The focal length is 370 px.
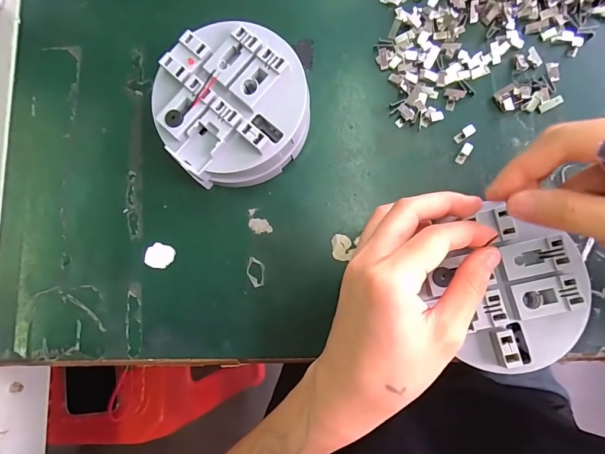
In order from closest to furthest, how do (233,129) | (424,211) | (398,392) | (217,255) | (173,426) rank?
(398,392), (424,211), (233,129), (217,255), (173,426)

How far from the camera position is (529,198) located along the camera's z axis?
0.182 m

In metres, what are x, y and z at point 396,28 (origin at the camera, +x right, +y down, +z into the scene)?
(0.069, -0.146, 0.272)

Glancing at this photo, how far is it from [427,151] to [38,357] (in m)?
0.307

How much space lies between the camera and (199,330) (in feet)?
0.813

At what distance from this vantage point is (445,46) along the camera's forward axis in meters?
0.267

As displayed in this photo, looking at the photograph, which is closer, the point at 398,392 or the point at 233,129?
the point at 398,392

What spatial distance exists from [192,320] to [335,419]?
0.114 m

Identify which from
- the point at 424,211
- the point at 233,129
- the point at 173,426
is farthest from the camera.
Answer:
the point at 173,426

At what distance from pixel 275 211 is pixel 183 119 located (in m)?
0.086

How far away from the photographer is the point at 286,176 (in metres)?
0.265

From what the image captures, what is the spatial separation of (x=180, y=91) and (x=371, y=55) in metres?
0.140

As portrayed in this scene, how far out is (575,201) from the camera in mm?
169

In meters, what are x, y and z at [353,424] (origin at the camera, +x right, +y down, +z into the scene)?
(0.027, 0.105, 0.196)

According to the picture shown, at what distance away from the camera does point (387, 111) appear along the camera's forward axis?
266mm

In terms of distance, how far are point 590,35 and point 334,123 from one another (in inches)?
7.42

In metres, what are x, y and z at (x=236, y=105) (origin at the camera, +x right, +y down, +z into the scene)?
(-0.044, -0.080, 0.243)

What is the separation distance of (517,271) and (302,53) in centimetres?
21.3

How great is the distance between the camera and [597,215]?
0.161 metres

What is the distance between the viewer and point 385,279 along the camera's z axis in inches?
6.93

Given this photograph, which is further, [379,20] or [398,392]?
[379,20]

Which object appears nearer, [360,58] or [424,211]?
[424,211]

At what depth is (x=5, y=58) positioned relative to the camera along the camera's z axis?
298mm
